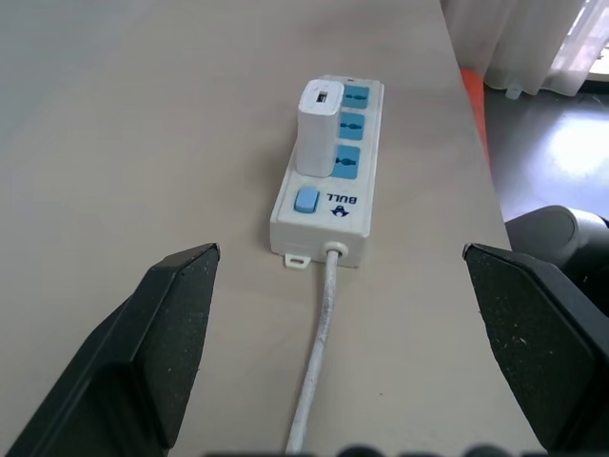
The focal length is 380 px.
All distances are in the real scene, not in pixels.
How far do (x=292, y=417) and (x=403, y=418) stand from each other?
0.053m

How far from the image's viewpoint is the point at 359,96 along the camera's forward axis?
0.283m

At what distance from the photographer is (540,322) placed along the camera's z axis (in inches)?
2.77

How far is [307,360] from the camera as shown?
0.188 meters

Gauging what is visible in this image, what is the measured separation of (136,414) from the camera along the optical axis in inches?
2.49

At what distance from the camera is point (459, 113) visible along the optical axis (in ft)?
1.124

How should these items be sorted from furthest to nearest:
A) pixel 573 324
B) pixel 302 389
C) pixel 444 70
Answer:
1. pixel 444 70
2. pixel 302 389
3. pixel 573 324

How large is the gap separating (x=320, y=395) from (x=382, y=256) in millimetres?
95

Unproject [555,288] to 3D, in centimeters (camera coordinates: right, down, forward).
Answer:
(4.7, 1.1, 6.9)

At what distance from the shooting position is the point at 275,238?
221 mm

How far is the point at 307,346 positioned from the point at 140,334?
0.141 m

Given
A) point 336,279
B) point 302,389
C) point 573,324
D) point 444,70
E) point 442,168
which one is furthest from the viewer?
point 444,70

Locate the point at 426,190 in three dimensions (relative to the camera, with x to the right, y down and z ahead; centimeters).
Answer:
(8.9, -2.9, 27.4)

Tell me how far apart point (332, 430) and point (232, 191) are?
16.1 centimetres

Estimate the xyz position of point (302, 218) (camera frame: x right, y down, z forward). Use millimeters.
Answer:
(-1, -7, 210)

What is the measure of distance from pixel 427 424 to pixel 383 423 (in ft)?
0.069

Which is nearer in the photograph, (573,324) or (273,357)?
(573,324)

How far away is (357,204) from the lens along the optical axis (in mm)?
218

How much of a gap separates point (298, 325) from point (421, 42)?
37.8cm

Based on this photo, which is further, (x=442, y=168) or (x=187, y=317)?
(x=442, y=168)

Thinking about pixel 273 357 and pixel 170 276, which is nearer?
pixel 170 276

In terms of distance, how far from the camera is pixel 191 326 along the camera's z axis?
8.1cm

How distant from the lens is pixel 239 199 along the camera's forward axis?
0.256 m
